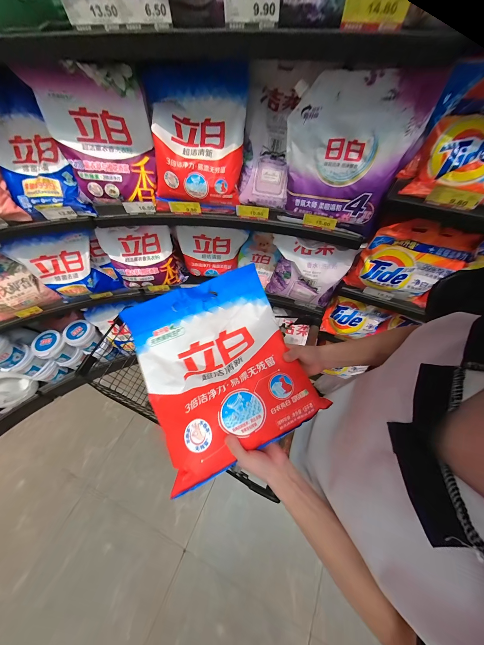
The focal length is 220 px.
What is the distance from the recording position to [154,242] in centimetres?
89.0

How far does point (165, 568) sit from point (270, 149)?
5.768 ft

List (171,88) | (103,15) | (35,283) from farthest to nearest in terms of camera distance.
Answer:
1. (35,283)
2. (171,88)
3. (103,15)

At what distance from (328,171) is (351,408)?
1.791 feet

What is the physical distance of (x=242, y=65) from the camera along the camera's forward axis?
46.0cm

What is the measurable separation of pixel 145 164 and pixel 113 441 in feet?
4.960

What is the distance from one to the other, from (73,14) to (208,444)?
76.4 centimetres

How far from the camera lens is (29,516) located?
1.159 meters

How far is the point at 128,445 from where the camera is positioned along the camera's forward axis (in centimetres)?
139.3

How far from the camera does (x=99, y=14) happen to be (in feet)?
1.282

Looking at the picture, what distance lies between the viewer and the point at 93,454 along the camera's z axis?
4.363ft

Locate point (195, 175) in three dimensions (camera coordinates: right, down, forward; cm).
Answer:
(-12.3, -39.4, 59.7)

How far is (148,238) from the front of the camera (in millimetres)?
896

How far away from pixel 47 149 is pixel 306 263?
84.2 centimetres

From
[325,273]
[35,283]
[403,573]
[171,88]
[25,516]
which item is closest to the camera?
[403,573]

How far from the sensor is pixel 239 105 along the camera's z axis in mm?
548

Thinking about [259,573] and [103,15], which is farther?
[259,573]

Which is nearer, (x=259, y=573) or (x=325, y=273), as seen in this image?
(x=325, y=273)

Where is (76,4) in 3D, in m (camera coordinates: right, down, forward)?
(-0.281, -0.540, 0.382)

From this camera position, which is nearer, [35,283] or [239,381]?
[239,381]

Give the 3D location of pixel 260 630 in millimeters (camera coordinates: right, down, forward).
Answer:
(80, 1320, 931)

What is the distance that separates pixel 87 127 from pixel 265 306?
0.657 meters

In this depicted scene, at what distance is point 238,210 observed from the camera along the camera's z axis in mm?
656
